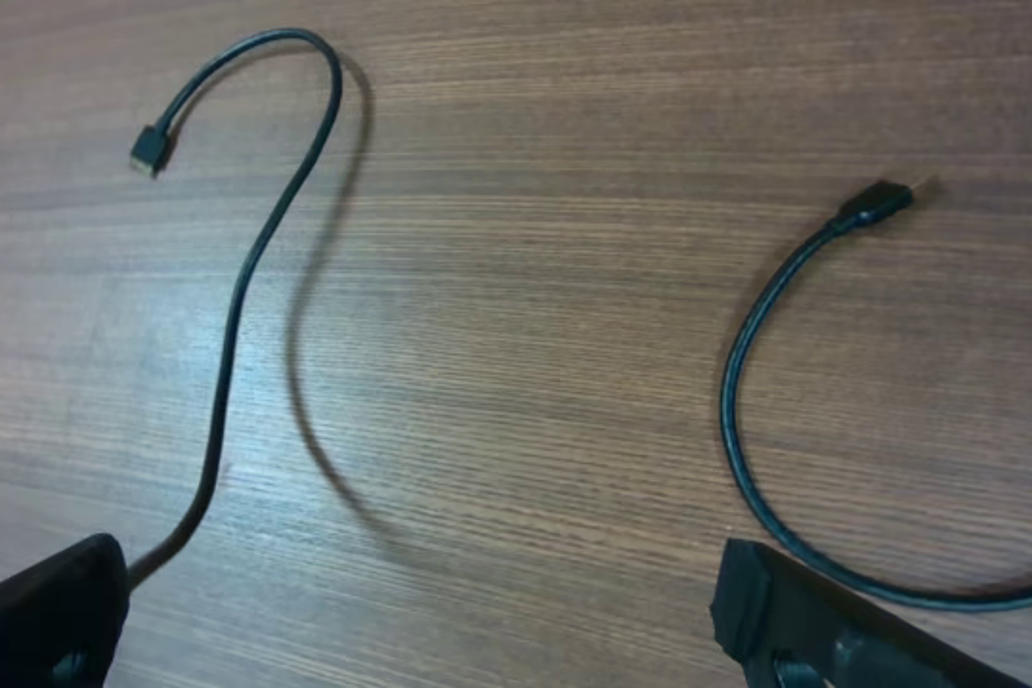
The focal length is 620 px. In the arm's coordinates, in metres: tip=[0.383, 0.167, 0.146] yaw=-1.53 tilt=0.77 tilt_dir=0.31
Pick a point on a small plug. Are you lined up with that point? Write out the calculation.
Small plug: at (151, 151)
Going straight down, the gripper lands at: (534, 553)
Error right in the picture: about -0.209 m
Error up in the picture: about 0.218 m
Picture right, in the arm's axes = (cos(yaw), sin(yaw)) = (cos(-1.53), sin(-1.53)) = (0.041, -0.999)
Picture up, in the arm's axes = (-sin(yaw), cos(yaw)) = (0.999, 0.041)
Move = error right * picture right + error up * picture up = -0.209 * (0.041, -0.999) + 0.218 * (0.999, 0.041) = (0.209, 0.218) m
New position = tip + move = (0.383, 0.167) + (0.209, 0.218) = (0.592, 0.385) m
Distance to move = sqrt(0.209^2 + 0.218^2) = 0.302 m
Lined up (within 0.02 m)? 0.302 >= 0.02, so no
